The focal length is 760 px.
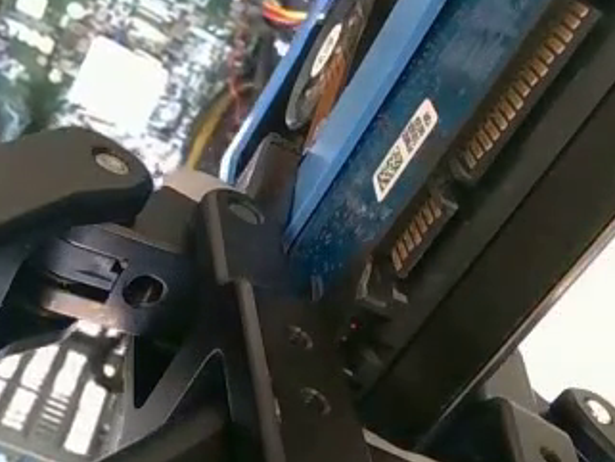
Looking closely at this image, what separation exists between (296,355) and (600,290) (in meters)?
0.510

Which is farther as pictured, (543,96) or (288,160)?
(288,160)

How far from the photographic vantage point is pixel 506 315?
0.092 metres

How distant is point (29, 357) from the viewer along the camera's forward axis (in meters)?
0.511

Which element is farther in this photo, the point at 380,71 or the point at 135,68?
the point at 135,68

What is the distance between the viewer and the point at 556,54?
0.085 m

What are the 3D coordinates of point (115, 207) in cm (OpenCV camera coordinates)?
(-2.5, -0.3, 9.9)

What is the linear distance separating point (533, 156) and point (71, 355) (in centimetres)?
49.2

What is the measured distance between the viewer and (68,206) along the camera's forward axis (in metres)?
0.091

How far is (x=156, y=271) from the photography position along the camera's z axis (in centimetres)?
10.2

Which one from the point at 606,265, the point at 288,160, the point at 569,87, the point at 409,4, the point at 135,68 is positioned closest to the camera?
the point at 569,87

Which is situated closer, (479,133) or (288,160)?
(479,133)

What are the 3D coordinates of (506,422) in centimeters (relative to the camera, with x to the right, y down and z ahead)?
(2.6, 2.5, 9.6)

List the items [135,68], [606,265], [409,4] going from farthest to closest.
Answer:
[606,265] → [135,68] → [409,4]

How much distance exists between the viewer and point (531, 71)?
0.087 m

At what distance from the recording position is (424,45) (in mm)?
109

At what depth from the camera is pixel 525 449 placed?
0.091 m

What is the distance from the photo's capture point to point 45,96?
0.453 metres

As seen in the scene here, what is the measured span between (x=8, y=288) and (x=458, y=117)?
6.1 cm

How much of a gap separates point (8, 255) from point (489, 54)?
0.063 meters

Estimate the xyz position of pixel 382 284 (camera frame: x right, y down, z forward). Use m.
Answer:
(0.010, 0.007, 0.100)

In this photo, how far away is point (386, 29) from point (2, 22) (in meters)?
0.372

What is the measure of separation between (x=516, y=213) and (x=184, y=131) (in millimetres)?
392
